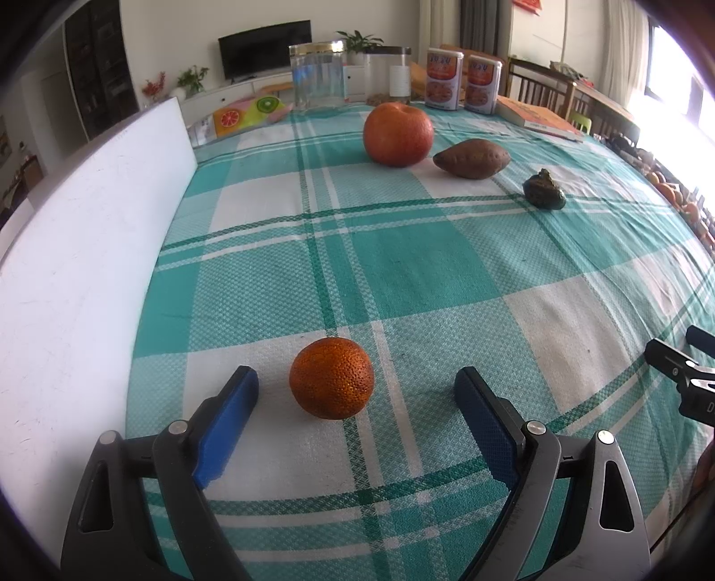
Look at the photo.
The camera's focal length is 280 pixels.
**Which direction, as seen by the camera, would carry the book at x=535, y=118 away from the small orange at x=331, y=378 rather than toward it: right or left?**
Right.

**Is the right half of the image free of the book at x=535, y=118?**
No.

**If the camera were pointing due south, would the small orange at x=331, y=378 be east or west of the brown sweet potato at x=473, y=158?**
East.

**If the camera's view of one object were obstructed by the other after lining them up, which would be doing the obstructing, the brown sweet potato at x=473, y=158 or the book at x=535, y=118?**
The brown sweet potato.

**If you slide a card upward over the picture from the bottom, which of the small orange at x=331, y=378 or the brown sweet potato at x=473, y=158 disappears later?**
The brown sweet potato.

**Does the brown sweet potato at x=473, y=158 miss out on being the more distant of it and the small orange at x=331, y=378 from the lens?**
No.

